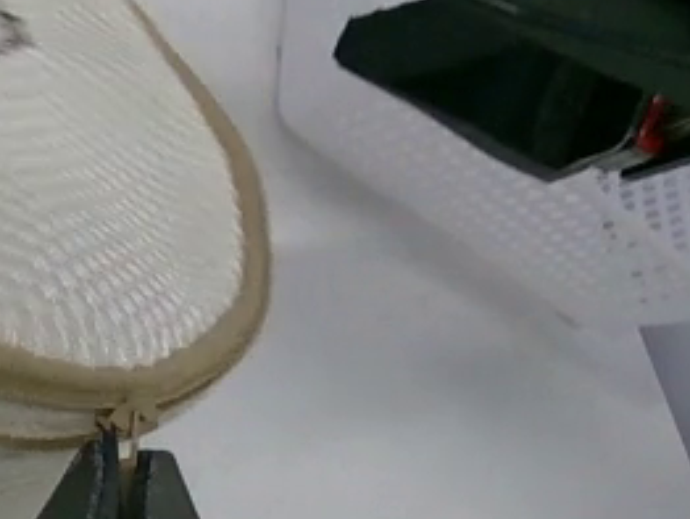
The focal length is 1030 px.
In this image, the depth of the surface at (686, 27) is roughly 25.7 centimeters.
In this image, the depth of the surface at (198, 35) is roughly 51.2 centimeters.
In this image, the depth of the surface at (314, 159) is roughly 54.3 centimeters.
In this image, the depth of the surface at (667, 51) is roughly 25.4 centimeters.
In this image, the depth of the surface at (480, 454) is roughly 55.2 centimeters.
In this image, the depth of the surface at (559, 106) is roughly 32.4 centimeters.
